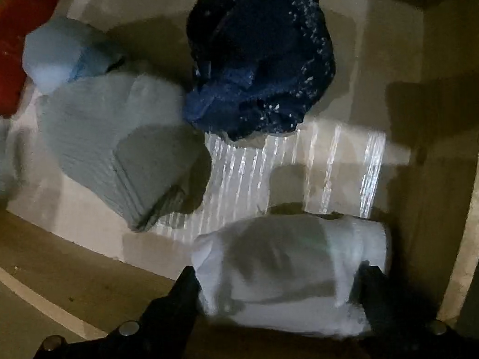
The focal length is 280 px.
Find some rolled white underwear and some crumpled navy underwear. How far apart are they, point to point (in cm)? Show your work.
Rolled white underwear: at (292, 272), depth ≈ 10.4 cm
Crumpled navy underwear: at (260, 60), depth ≈ 9.7 cm
Gap in the image plane ≈ 8.0 cm
Depth gap = 10.4 - 9.7 = 0.7 cm
Straight-line distance = sqrt(gap in the image plane^2 + depth gap^2) = sqrt(8.0^2 + 0.7^2) = 8.0 cm
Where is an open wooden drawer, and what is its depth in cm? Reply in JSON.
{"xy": [473, 180], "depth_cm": 8.3}
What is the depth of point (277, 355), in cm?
10.8
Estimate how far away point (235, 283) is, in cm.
10.1
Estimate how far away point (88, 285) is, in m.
0.126
